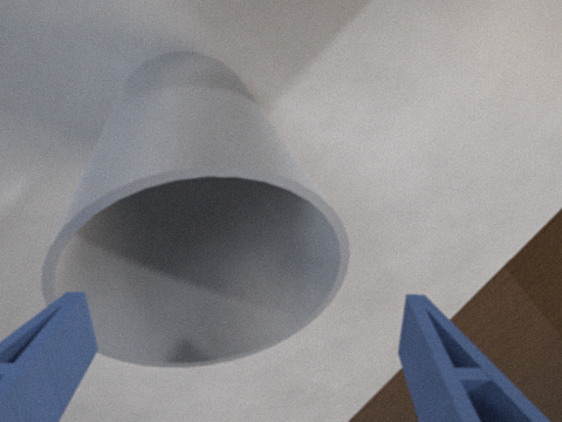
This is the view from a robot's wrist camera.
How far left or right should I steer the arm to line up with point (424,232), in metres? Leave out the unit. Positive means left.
-0.11

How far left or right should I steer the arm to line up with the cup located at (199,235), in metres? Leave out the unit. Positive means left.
+0.03

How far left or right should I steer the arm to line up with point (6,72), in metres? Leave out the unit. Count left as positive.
+0.10

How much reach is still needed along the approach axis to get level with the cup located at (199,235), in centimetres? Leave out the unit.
9

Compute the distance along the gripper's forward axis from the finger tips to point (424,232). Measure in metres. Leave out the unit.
0.19

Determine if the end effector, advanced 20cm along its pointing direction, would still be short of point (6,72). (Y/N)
N

